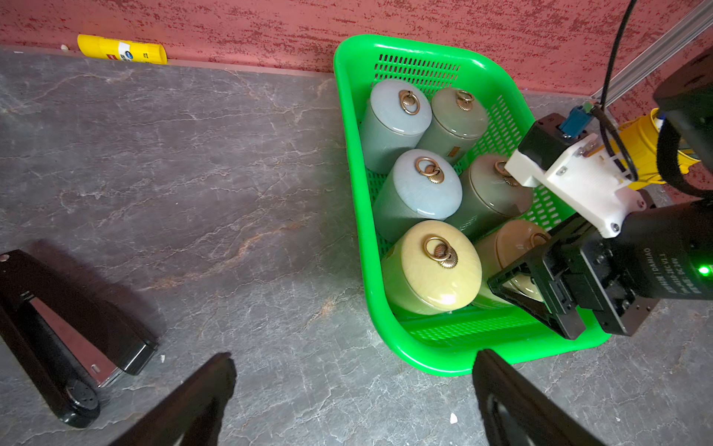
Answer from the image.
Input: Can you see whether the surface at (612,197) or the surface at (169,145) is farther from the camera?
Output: Measured from the camera, the farther of the surface at (612,197) and the surface at (169,145) is the surface at (169,145).
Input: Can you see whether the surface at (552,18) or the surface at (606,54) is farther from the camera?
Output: Measured from the camera, the farther of the surface at (552,18) and the surface at (606,54) is the surface at (606,54).
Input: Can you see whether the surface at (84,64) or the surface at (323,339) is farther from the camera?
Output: Measured from the camera, the farther of the surface at (84,64) and the surface at (323,339) is the surface at (84,64).
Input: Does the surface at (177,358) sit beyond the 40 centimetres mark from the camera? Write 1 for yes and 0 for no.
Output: 0
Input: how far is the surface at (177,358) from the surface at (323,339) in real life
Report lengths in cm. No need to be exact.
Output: The direct distance between the surface at (323,339) and the surface at (177,358) works out to 13 centimetres.
